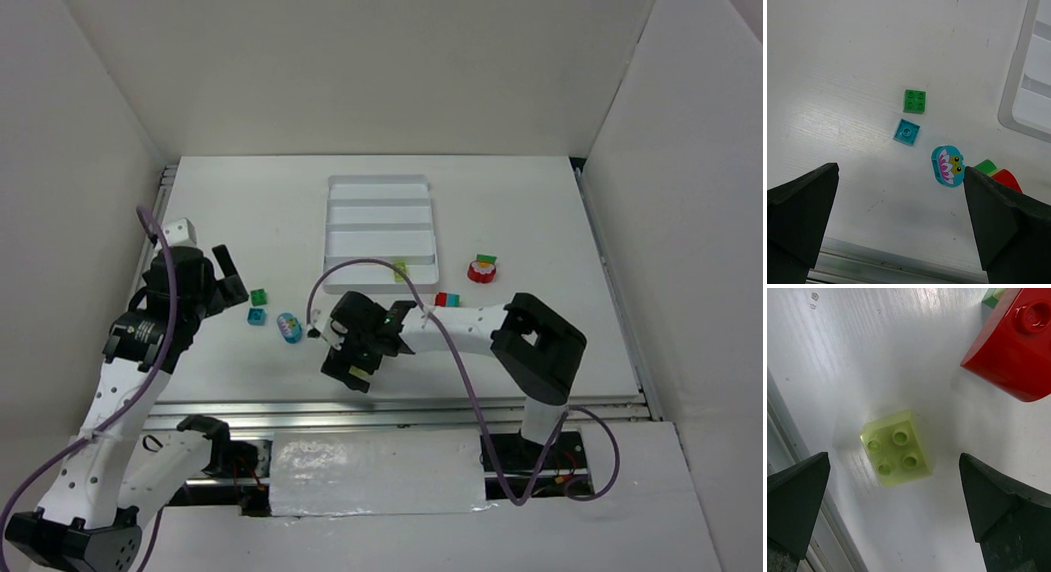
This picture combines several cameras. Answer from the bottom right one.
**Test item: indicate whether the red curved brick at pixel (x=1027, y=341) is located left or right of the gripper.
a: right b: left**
a

